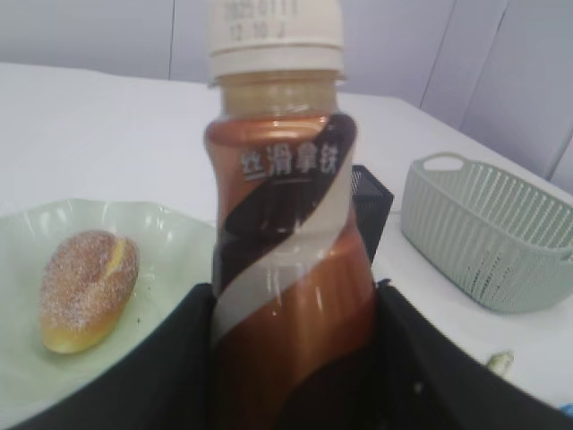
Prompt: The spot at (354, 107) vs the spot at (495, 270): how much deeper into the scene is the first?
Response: Approximately 23.9 in.

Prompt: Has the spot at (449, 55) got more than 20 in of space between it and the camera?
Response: yes

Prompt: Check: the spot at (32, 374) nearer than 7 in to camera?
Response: no

